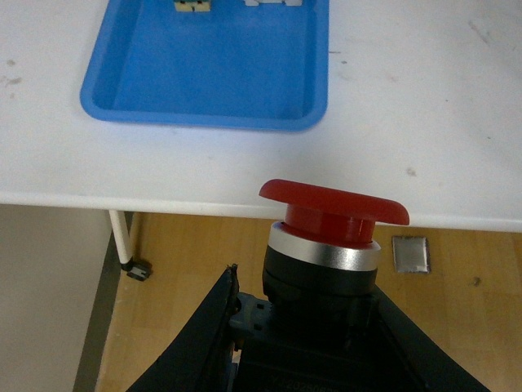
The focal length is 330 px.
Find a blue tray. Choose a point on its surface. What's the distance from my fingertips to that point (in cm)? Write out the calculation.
Where the fingertips would meet: pixel (289, 269), depth ≈ 10.2 cm
Blue tray: pixel (238, 65), depth ≈ 41.4 cm
Forward = object depth - fingertip depth = 41.4 - 10.2 = 31.2 cm
Right of the fingertips ≈ -3.7 cm
Down from the fingertips ≈ -19.3 cm
Total distance = √(forward² + right² + down²) = √(31.2² + (-3.7)² + (-19.3)²) = 36.9 cm
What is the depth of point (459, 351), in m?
1.033
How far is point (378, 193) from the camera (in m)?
0.350
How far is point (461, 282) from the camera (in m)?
1.107
